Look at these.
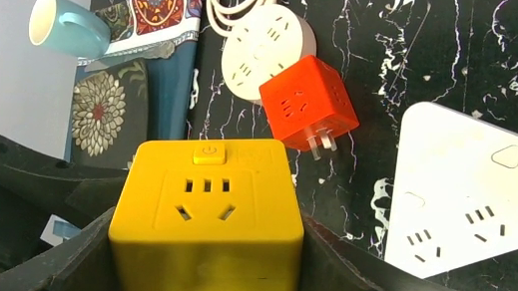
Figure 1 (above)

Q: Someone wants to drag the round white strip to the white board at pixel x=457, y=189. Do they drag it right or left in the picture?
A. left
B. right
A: B
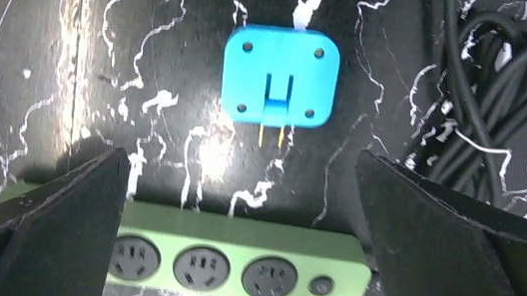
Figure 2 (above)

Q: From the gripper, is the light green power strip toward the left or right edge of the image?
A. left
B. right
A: B
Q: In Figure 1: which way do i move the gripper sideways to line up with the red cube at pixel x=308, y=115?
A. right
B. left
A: A
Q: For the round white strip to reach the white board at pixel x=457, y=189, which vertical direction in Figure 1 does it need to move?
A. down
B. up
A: A
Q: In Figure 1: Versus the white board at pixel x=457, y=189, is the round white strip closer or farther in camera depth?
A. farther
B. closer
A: A
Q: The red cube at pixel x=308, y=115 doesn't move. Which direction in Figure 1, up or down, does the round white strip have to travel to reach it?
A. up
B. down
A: B
